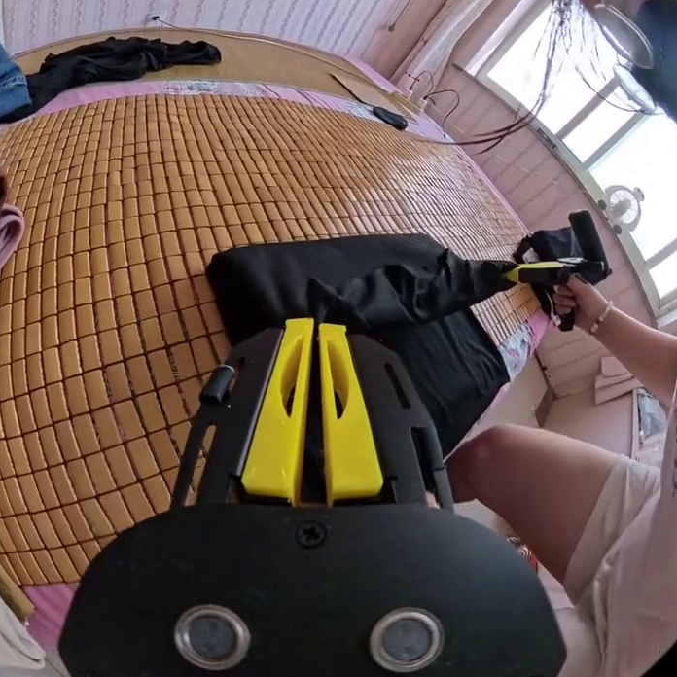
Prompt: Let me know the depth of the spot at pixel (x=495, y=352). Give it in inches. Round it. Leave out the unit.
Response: 20

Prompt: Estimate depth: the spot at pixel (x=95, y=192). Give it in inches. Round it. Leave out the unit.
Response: 11

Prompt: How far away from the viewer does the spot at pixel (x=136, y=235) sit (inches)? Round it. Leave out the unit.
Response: 11

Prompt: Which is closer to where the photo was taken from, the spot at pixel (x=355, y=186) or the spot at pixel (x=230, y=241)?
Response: spot at pixel (x=230, y=241)

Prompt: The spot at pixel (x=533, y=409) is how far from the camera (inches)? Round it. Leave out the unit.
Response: 57

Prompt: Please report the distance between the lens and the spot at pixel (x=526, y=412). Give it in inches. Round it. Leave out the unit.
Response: 55

